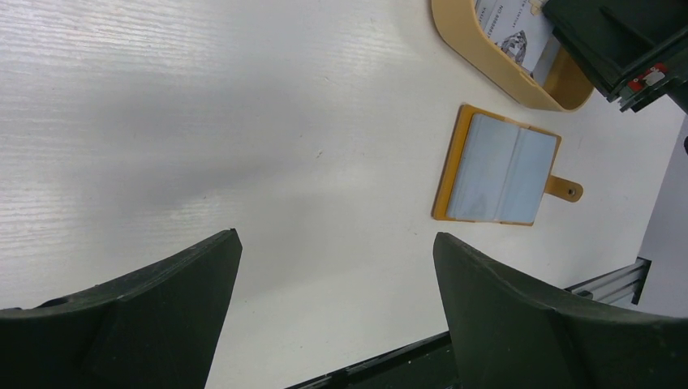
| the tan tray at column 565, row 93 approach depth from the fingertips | 21.0 cm |
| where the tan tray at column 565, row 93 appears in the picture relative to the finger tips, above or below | Above |
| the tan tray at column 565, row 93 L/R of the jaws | Right |
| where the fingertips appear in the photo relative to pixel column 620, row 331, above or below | Above |
